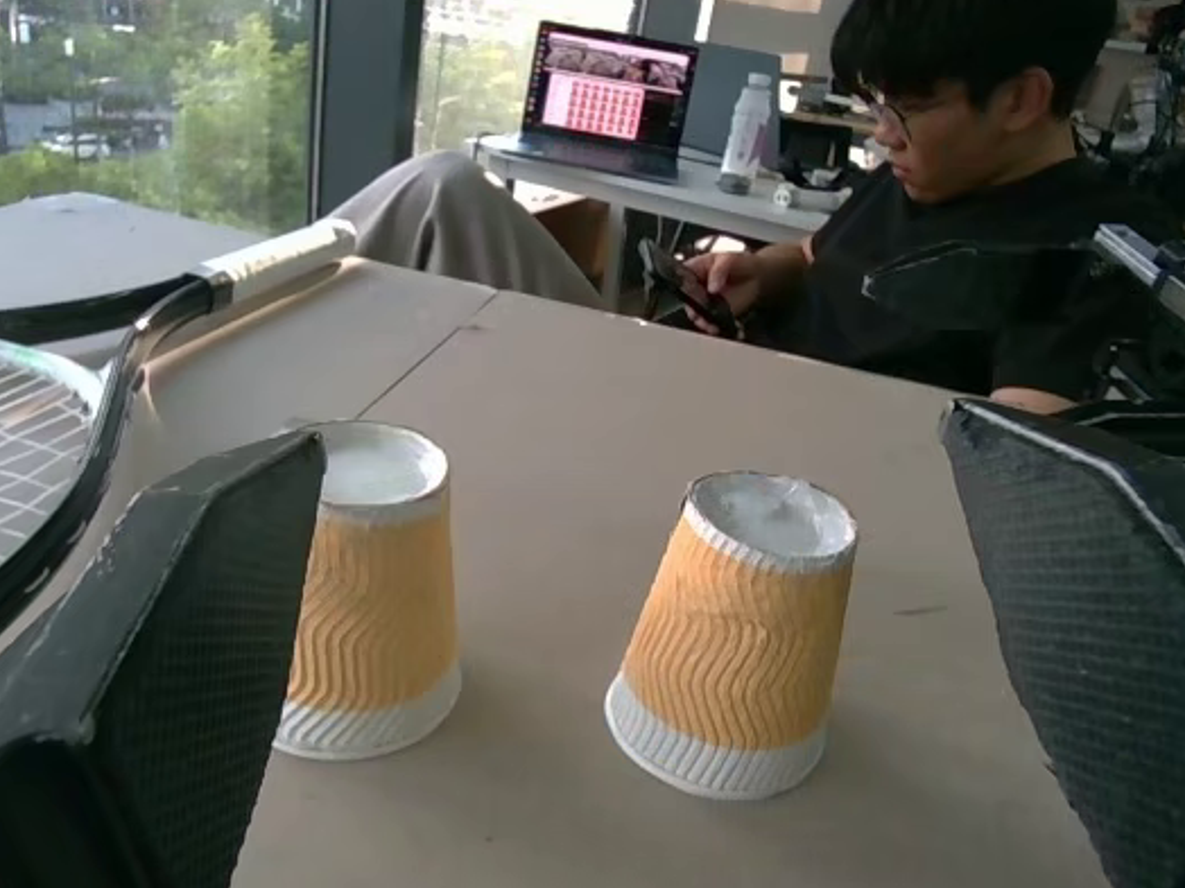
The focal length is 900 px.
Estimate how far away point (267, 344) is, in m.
0.552
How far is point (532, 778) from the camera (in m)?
0.275
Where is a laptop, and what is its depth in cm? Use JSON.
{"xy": [607, 98], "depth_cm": 162.4}
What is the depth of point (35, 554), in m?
0.304
